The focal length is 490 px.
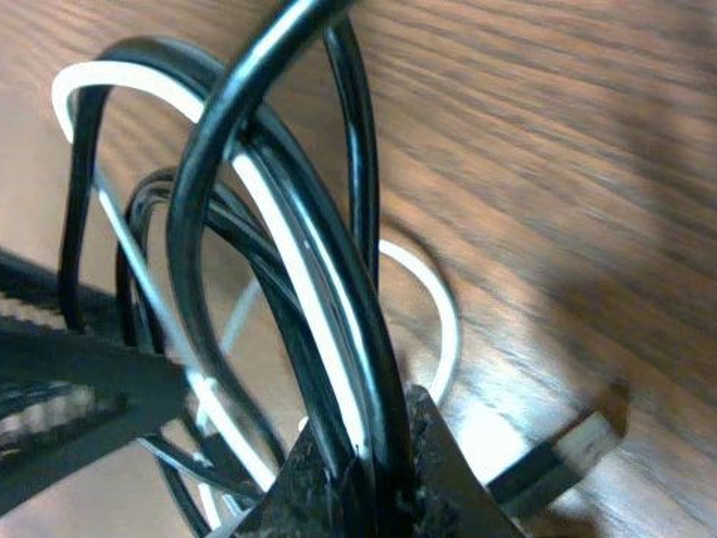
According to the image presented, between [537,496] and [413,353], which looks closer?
[537,496]

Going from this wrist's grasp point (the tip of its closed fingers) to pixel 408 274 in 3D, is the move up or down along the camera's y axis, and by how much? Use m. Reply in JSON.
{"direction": "up", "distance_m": 0.033}

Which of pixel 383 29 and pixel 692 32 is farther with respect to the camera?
pixel 383 29

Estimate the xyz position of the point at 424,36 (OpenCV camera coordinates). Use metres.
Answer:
(0.023, -0.080, 0.167)

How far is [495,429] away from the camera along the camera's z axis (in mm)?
139

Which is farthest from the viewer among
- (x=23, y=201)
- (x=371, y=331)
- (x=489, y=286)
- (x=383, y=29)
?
(x=23, y=201)

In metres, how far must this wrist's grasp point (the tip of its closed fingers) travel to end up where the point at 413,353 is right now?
0.064

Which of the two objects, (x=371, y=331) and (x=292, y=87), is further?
(x=292, y=87)

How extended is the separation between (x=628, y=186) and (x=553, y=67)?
4.2 cm

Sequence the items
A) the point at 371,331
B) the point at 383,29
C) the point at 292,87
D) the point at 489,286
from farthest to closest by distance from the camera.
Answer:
the point at 292,87, the point at 383,29, the point at 489,286, the point at 371,331

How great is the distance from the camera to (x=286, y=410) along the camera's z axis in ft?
0.602

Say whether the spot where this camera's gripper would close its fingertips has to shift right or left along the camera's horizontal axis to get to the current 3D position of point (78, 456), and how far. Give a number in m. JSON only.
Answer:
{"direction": "left", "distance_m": 0.069}

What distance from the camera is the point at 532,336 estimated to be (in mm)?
136

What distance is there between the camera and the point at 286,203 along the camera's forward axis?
69 mm

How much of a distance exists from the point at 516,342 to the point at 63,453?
120mm

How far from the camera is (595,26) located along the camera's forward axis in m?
0.135

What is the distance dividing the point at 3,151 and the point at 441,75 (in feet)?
1.167

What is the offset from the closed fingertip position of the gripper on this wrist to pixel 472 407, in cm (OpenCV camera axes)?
(3.3, 0.7, 4.9)

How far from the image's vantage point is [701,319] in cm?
11.5

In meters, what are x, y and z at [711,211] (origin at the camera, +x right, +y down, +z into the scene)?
(0.086, -0.014, 0.116)

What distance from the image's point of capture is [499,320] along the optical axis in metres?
0.142

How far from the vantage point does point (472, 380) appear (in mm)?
145

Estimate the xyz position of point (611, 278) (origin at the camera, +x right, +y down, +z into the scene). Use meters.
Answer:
(0.067, 0.003, 0.126)

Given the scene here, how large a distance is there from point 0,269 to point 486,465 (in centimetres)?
16.0

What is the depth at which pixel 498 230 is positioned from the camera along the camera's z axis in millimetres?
145

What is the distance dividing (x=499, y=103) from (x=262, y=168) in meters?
0.105

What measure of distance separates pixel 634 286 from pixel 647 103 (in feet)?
0.159
